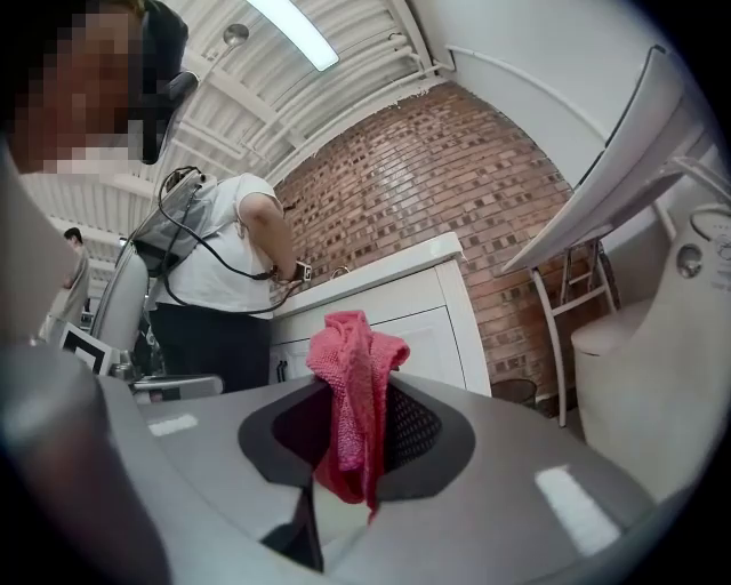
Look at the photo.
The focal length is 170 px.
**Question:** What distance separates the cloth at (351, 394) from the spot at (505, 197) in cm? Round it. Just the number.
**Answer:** 108

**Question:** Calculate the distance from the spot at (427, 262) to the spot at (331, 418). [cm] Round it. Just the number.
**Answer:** 35

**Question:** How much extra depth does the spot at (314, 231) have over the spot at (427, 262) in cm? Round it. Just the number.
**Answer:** 91

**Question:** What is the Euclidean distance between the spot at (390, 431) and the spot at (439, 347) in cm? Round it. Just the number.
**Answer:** 31

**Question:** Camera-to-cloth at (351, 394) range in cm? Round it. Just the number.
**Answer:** 8

